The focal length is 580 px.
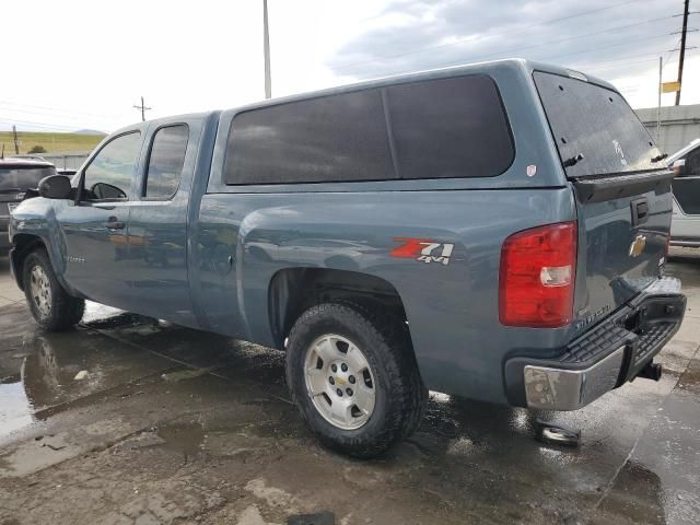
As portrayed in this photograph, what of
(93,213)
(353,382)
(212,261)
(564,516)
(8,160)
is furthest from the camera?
(8,160)

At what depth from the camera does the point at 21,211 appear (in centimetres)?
555

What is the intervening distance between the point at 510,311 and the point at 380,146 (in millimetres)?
1073

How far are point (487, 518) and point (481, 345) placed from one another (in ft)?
2.53

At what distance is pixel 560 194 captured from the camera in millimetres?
2322

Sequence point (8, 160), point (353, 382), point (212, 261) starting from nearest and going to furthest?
point (353, 382) → point (212, 261) → point (8, 160)

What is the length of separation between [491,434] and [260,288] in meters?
1.59

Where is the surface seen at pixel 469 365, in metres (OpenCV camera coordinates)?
(0.53, 0.46, 2.56)

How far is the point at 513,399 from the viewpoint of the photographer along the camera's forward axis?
2.50m

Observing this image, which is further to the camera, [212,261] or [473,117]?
[212,261]

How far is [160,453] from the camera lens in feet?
10.5

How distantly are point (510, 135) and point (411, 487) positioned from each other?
1717mm

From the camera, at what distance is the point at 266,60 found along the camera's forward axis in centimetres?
1373

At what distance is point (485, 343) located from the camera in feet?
8.18

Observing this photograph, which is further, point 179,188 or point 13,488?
point 179,188

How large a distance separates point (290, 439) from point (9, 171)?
8039 millimetres

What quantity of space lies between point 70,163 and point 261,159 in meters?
34.0

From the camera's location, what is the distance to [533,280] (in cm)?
234

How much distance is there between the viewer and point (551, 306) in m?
2.36

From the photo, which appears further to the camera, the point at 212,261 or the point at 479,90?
the point at 212,261

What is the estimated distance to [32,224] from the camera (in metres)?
5.36

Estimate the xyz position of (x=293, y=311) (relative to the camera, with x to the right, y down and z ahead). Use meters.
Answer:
(-0.33, 0.29, 3.43)

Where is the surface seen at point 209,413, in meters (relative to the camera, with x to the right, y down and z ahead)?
(-0.90, 0.97, 3.71)
